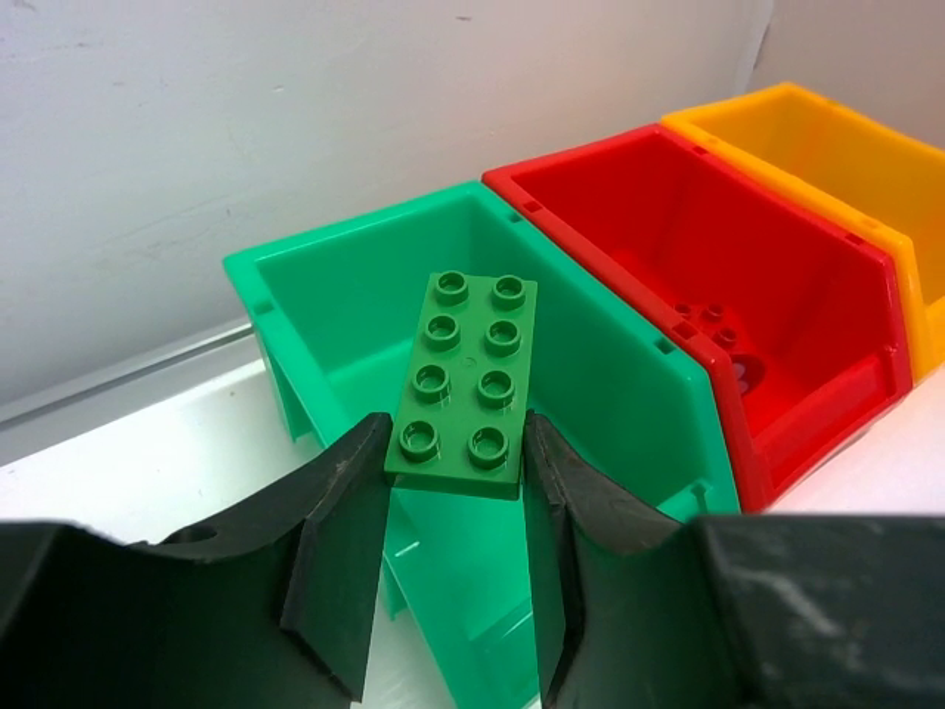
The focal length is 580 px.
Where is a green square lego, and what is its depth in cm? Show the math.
Position in the image: (464, 399)
Edges: (408, 377), (528, 389)
Apparent span = √((528 − 408)² + (389 − 377)²) = 121 px
Physical span ≈ 2.9 cm
Distance = focal length × physical span / apparent span = 580 × 2.9 / 121 = 13.9 cm
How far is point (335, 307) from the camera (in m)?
0.251
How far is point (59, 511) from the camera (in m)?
0.230
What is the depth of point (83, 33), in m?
0.228
